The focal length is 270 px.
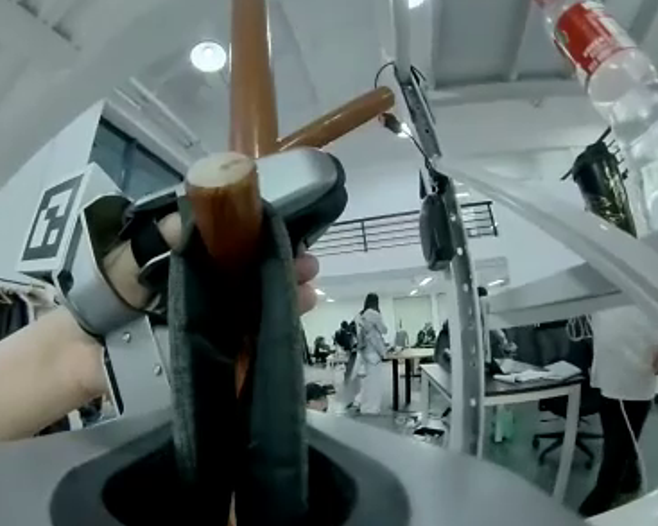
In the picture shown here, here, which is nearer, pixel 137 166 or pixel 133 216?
pixel 133 216

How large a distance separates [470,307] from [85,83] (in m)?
1.823

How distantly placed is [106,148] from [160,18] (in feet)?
11.407

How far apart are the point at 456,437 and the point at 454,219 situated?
330mm

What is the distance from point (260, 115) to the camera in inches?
5.82

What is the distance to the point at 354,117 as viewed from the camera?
0.166 m

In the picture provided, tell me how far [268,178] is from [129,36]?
57.76 inches

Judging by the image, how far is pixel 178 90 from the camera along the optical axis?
10.445ft

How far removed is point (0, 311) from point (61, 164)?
1909mm

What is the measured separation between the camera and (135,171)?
140.09 inches

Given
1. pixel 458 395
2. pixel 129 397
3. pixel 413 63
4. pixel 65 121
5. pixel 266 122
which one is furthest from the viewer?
pixel 65 121

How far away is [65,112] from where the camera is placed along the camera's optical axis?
0.947 m

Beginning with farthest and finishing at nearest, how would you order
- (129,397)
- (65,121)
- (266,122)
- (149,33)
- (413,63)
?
(65,121) > (149,33) > (413,63) > (266,122) > (129,397)

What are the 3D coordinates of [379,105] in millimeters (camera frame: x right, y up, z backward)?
(38, 104, -173)

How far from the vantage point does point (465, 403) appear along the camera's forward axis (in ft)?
1.276

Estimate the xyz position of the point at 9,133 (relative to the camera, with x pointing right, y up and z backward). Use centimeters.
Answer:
(-202.1, 92.3, -87.1)

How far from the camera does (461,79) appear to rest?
0.493 meters

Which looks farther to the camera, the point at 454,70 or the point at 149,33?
the point at 149,33

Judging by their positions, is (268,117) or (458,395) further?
(458,395)

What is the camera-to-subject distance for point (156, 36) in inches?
32.87

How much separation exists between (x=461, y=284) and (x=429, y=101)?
35.3 cm

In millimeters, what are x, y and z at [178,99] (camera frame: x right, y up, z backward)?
(-2138, 2569, -3314)

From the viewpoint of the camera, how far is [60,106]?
0.909 m
